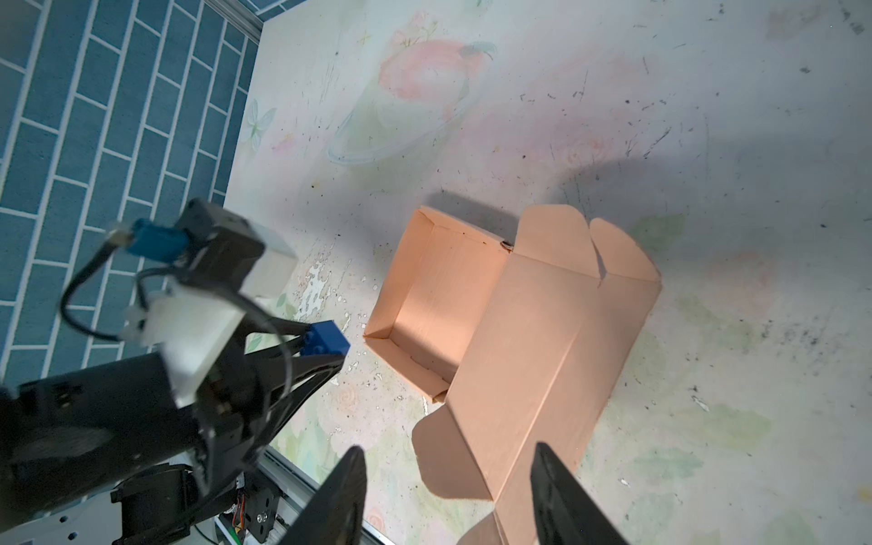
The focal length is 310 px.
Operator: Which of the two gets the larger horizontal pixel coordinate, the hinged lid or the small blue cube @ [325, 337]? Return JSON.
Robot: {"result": "the hinged lid"}
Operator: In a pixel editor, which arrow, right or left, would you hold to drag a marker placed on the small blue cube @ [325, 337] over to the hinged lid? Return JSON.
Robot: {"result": "right"}
